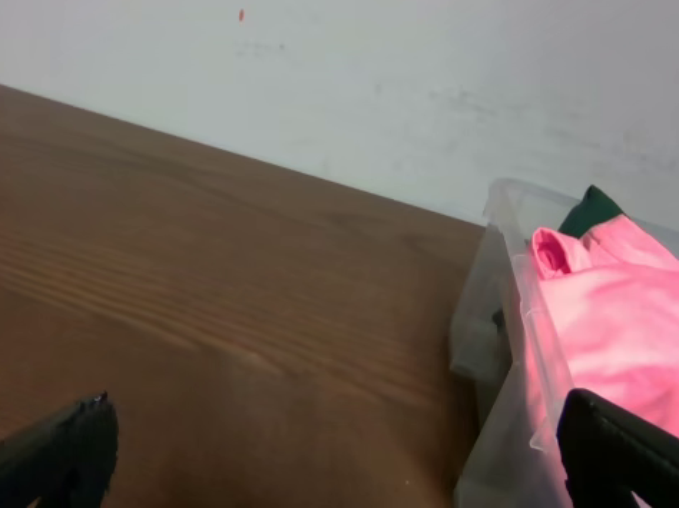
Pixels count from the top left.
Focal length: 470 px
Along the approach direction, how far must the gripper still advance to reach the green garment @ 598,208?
24.3 cm

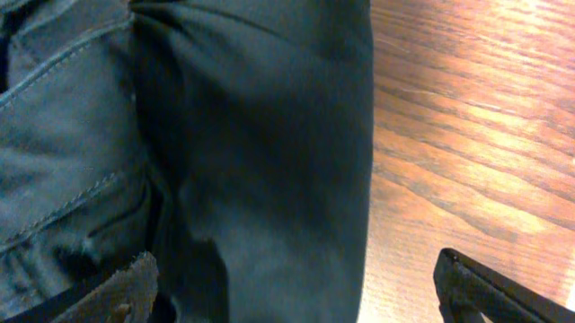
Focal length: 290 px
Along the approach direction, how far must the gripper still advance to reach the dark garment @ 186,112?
9.5 cm

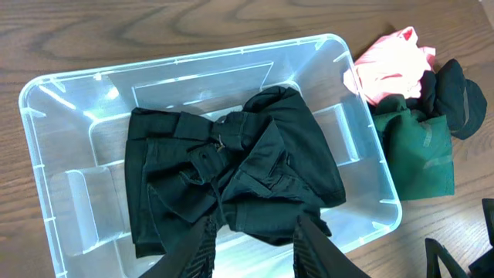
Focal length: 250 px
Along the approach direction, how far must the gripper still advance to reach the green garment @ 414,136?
30.2 cm

